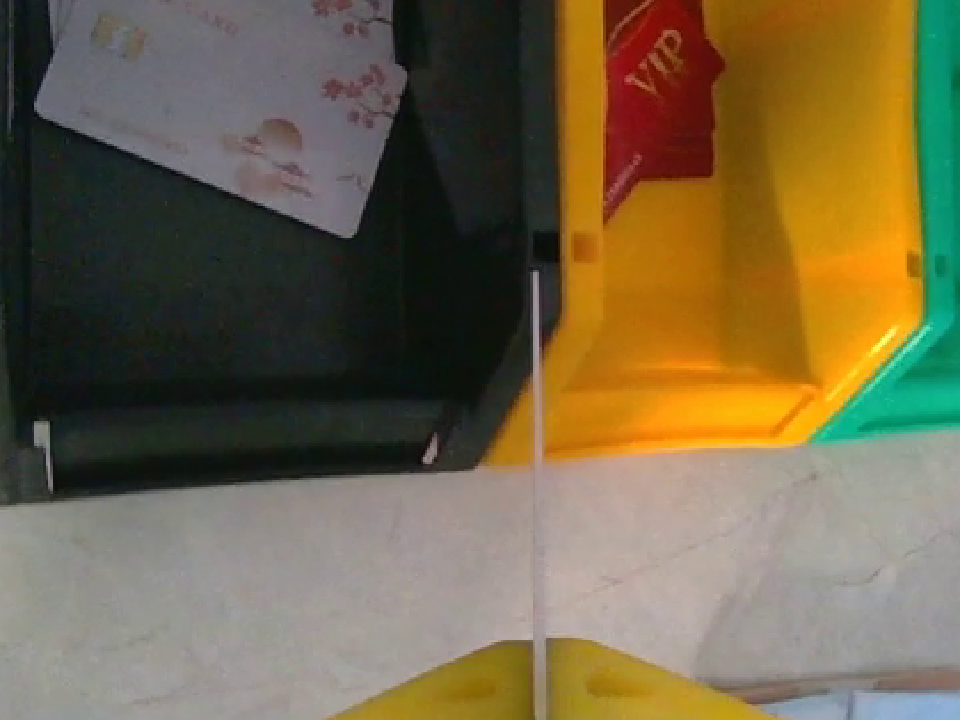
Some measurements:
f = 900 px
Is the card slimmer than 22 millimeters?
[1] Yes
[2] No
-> 2
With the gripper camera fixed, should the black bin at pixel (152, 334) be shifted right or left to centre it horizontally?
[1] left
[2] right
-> 2
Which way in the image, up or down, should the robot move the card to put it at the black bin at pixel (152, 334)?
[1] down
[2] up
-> 1
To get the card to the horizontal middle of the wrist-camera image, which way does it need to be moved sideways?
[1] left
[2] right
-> 2
